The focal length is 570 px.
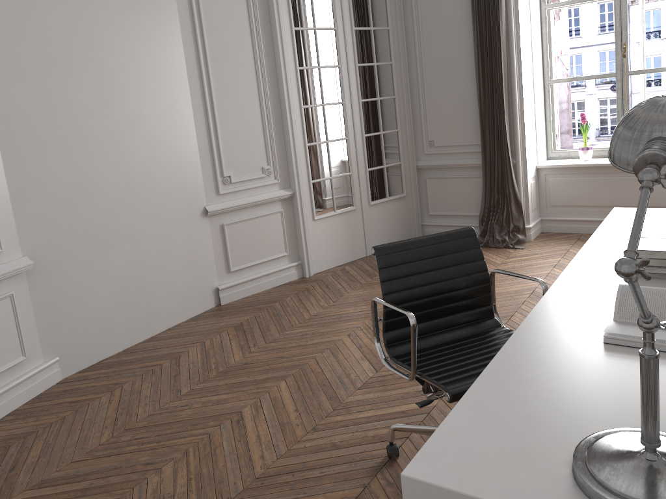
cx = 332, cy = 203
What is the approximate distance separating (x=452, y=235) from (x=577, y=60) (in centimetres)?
687

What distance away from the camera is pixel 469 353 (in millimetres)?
2134

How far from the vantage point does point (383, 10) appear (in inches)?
220

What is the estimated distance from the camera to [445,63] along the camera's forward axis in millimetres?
5691

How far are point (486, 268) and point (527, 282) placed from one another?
2181 millimetres

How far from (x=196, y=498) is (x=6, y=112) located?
237 cm

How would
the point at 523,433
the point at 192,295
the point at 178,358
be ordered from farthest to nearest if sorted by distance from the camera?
the point at 192,295
the point at 178,358
the point at 523,433

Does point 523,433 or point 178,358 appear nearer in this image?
point 523,433

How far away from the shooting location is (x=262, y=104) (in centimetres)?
482

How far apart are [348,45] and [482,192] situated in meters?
1.93

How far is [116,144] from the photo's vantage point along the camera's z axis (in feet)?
12.7

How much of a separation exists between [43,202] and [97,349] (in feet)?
3.40

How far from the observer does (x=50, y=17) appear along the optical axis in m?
3.50

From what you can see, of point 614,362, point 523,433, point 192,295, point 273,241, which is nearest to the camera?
point 523,433

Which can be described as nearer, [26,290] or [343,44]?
[26,290]

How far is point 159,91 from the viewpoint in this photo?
13.7 ft

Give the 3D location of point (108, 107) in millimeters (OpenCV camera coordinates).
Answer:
(-1494, -637, 3834)

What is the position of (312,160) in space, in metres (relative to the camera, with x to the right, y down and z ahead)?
(-0.18, -0.38, 5.15)

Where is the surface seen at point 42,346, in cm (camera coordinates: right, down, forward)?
(-175, 87, 347)

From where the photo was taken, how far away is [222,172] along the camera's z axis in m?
4.62

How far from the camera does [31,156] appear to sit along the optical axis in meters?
3.41

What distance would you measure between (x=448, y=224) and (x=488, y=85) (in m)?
1.47

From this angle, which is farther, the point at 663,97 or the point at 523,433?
the point at 523,433
